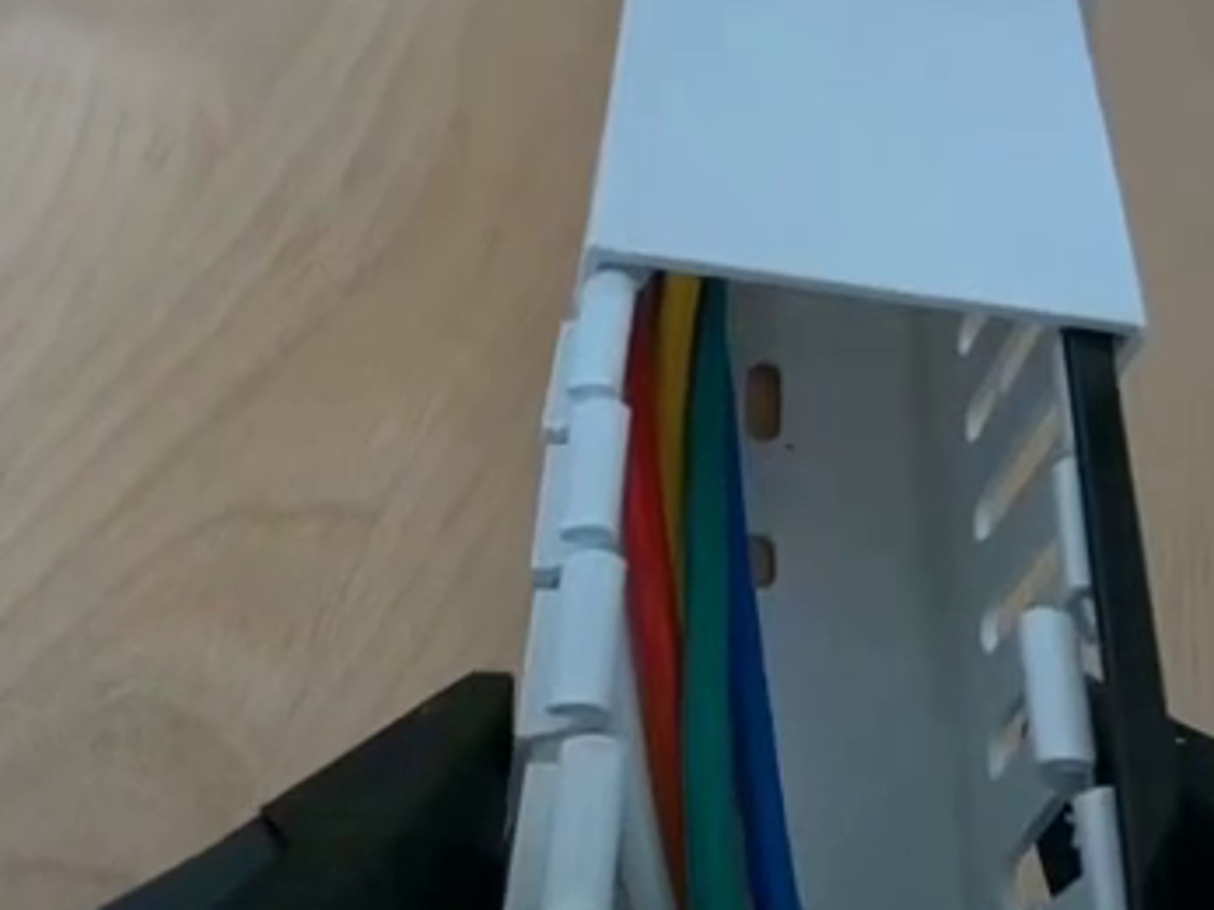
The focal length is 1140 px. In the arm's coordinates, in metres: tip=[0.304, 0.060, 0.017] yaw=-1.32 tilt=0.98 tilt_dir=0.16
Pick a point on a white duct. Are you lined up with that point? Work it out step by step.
White duct: pixel (855, 96)
Where the gripper would land if lowered straight down: (784, 723)
Gap right in the picture ~ 0.003 m
Gap up in the picture ~ 0.053 m
Picture right, in the arm's axes = (cos(yaw), sin(yaw)) = (cos(-1.32), sin(-1.32)) = (0.248, -0.969)
Picture up, in the arm's axes = (-sin(yaw), cos(yaw)) = (0.969, 0.248)
Move = gap right * picture right + gap up * picture up = 0.003 * (0.248, -0.969) + 0.053 * (0.969, 0.248) = (0.052, 0.010) m
Goal = tip + move = (0.304, 0.060) + (0.052, 0.010) = (0.356, 0.070) m
Distance to move = sqrt(0.052**2 + 0.010**2) = 0.053 m
Lined up (within 0.02 m)? 0.053 >= 0.02, so no
